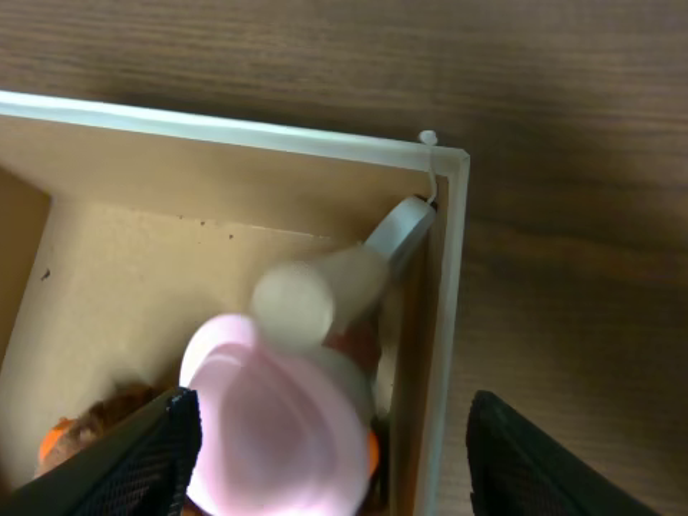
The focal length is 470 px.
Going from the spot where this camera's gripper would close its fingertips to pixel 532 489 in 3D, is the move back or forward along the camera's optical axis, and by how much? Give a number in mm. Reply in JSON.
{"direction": "back", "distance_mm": 27}

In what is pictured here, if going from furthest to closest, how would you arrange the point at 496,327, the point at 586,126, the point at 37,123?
1. the point at 586,126
2. the point at 496,327
3. the point at 37,123

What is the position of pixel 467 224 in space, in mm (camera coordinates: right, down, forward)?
(58, -16, 220)

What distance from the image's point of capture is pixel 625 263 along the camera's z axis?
214mm

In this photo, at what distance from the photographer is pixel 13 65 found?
0.243 metres

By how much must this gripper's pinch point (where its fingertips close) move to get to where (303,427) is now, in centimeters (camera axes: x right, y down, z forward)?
(-0.7, 0.8, 2.0)

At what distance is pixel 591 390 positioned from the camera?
20.2 cm

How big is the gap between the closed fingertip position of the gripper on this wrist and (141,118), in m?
0.097

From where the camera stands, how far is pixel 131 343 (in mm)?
207

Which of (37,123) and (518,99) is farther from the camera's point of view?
(518,99)

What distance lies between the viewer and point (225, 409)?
0.114 m

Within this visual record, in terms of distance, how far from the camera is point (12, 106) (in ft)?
0.427

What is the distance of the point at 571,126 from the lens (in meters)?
0.230

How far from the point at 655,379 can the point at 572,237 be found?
6.9 cm

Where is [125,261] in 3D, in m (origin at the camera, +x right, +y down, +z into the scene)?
(-0.103, 0.002, 0.215)

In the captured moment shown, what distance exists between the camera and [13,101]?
0.429 feet

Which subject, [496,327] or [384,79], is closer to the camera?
[496,327]

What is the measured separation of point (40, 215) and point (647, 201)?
28.5 cm

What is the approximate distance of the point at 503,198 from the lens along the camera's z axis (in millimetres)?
222

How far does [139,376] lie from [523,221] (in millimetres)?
189

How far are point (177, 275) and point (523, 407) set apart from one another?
165mm

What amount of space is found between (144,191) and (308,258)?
76 millimetres

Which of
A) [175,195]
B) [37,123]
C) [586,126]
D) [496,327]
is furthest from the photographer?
[586,126]

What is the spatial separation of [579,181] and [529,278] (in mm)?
55

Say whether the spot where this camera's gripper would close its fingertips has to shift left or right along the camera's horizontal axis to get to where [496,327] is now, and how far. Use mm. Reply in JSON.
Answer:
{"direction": "right", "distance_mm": 71}

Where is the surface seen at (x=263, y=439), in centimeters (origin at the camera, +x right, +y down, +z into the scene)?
(-2.0, 4.4, 11.3)

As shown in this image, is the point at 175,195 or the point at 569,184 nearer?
the point at 175,195
